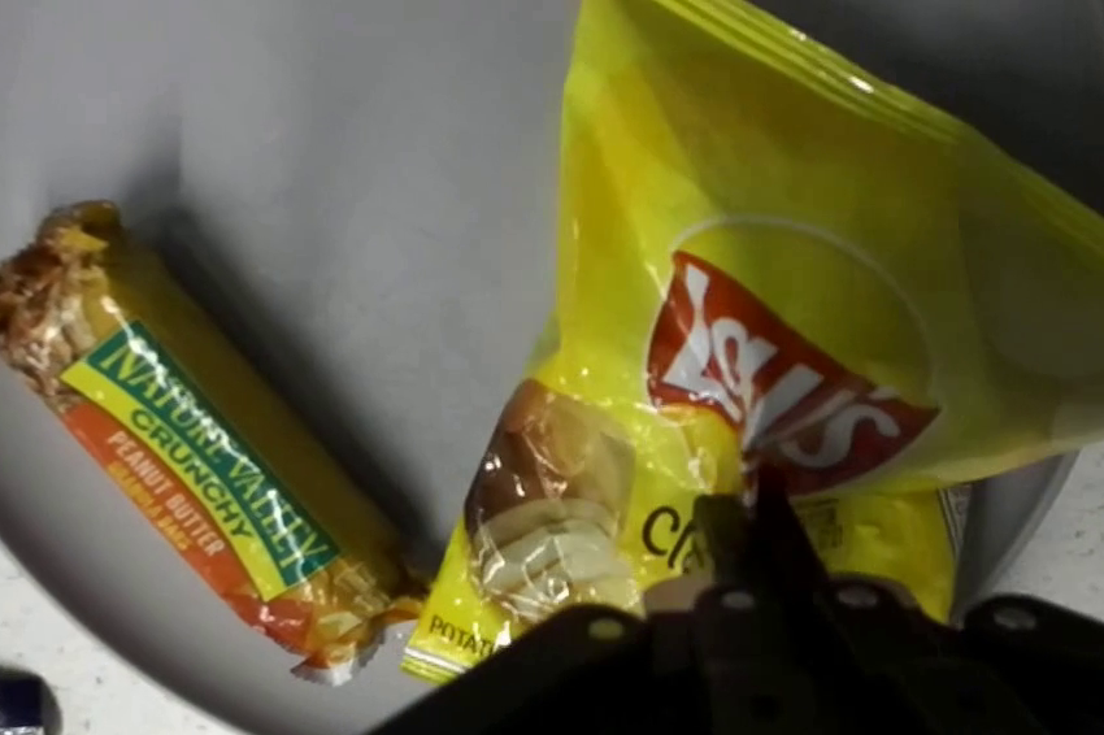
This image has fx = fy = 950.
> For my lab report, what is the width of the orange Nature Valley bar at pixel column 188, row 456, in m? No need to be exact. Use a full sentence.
A gripper closing on the orange Nature Valley bar at pixel column 188, row 456 needs an opening of about 0.04 m.
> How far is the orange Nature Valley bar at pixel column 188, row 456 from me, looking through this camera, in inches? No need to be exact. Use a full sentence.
Measured from the camera, the orange Nature Valley bar at pixel column 188, row 456 is 8 in away.
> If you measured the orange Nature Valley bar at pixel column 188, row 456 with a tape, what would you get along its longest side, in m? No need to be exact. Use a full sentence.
Measured along its longest side, the orange Nature Valley bar at pixel column 188, row 456 is about 0.12 m.
